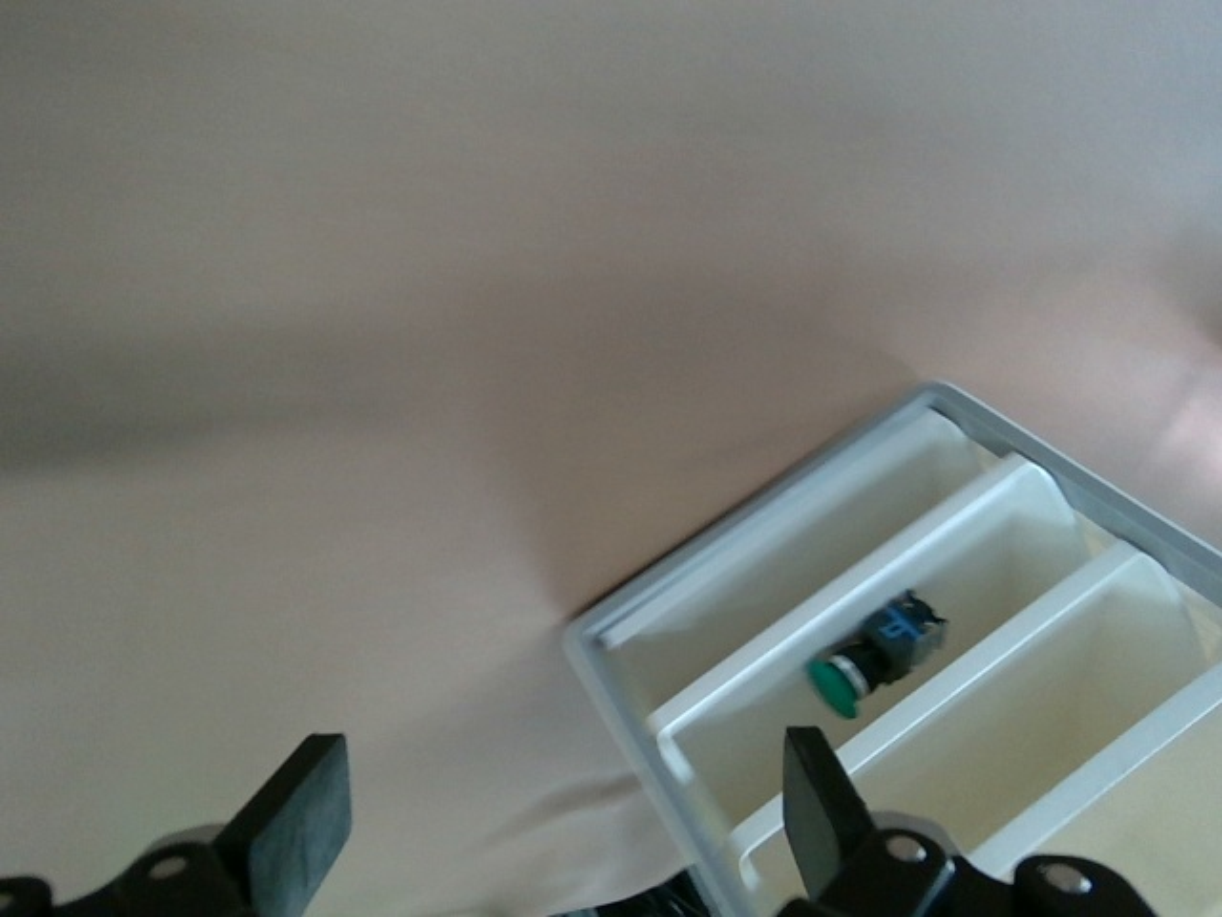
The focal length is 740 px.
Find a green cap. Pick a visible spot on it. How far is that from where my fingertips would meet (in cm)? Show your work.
Where the fingertips would meet: pixel (570, 746), depth: about 16.4 cm
Green cap: pixel (825, 677), depth: about 40.8 cm
Ahead = object depth - fingertip depth = 40.8 - 16.4 = 24.4 cm
Right of the fingertips: about 12.6 cm
Down from the fingertips: about 5.4 cm
Straight-line distance = sqrt(ahead^2 + right^2 + down^2) = sqrt(24.4^2 + 12.6^2 + 5.4^2) = 28.0 cm
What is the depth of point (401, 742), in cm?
44.8
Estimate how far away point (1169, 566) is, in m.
0.368
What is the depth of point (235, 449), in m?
0.292
